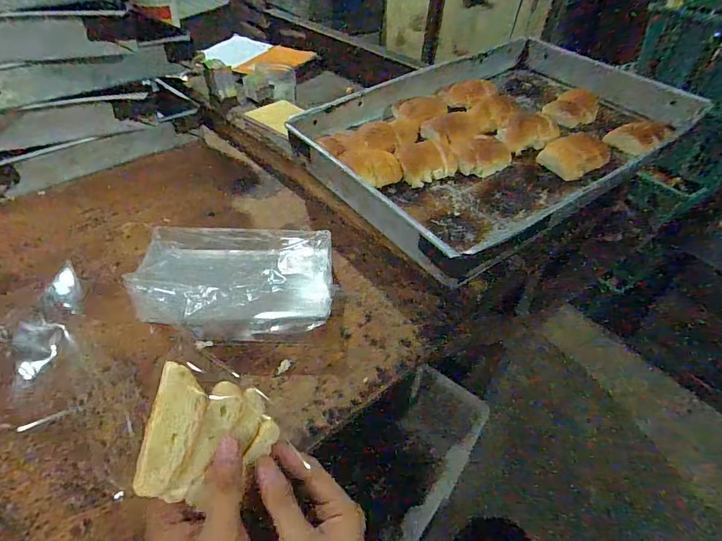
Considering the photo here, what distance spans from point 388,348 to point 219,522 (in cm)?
25.7

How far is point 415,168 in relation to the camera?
0.63m

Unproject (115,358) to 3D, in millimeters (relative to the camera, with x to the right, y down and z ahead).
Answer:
(-270, 96, 458)

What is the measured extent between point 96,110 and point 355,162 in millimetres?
446

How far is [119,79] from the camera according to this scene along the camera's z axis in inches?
26.24

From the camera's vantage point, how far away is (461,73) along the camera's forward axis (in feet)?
2.96

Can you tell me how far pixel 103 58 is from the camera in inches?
25.06

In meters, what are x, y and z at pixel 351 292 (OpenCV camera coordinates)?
(-0.012, 0.028, 0.548)

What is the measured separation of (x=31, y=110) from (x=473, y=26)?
1.86 meters

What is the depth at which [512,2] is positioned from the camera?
1.74 m

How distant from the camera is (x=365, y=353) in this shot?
1.594ft

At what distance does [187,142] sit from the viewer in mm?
793

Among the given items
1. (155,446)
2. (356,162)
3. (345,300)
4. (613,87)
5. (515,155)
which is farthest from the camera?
(613,87)

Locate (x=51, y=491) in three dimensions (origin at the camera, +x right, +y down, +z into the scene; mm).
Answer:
(-266, 190, 360)

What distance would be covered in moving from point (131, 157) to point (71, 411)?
19.06 inches

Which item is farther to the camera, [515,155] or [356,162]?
[515,155]

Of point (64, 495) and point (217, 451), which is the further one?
point (64, 495)

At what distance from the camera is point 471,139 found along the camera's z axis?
67.8cm

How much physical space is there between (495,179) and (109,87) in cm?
63.5

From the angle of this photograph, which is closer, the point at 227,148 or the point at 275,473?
the point at 275,473

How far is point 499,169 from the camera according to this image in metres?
0.65

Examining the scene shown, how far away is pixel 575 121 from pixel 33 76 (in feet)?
2.81

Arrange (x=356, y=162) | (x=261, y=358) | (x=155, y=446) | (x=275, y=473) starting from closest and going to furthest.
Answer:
(x=155, y=446)
(x=275, y=473)
(x=261, y=358)
(x=356, y=162)
